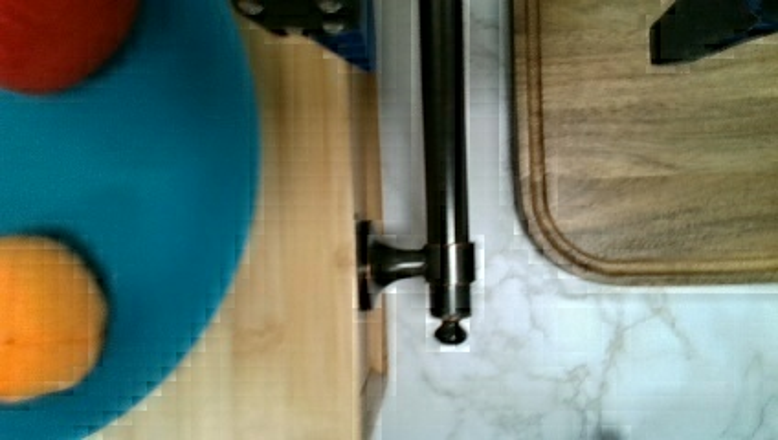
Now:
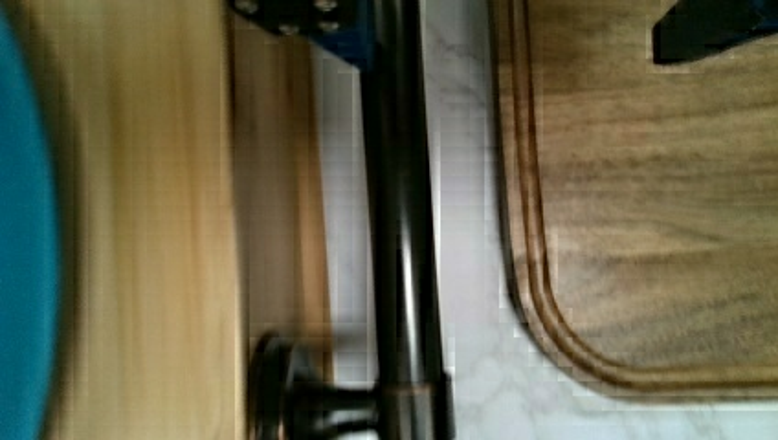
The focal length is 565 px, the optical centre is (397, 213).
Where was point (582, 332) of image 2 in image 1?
[568, 233]
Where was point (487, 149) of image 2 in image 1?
[504, 99]
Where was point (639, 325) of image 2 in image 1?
[611, 229]
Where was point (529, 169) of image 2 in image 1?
[535, 114]
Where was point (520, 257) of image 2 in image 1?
[525, 179]
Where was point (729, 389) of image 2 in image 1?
[675, 276]
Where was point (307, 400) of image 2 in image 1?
[379, 256]
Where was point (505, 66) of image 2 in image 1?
[520, 36]
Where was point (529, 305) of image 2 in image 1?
[530, 213]
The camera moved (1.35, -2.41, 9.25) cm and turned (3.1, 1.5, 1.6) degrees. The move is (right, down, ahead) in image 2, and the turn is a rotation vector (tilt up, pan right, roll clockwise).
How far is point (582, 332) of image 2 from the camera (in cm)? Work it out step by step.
In image 1: (568, 233)
Lens distortion: small
Without the rotation = (568, 233) rotated by (-3.1, -1.5, -1.6) degrees = (553, 259)
Disparity in y = 259 − 332 = -73 px
Pixels from centre = 259 − 213 = 46 px
Depth = (focal length × move down − pixels from centre × move ahead) / disparity = (565 × (-2.41) − 46 × 9.25) / (-73) = (-1361.65 − 425.5) / (-73) = -1787.15 / (-73) = 24.5 cm
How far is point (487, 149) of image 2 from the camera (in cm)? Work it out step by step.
In image 1: (504, 99)
Lens distortion: small
Without the rotation = (504, 99) rotated by (-3.1, -1.5, -1.6) degrees = (485, 128)
Disparity in y = 128 − 149 = -21 px
Pixels from centre = 128 − 213 = -85 px
Depth = (focal length × move down − pixels from centre × move ahead) / disparity = (565 × (-2.41) − (-85) × 9.25) / (-21) = (-1361.65 − (-786.25)) / (-21) = -575.4 / (-21) = 27.4 cm
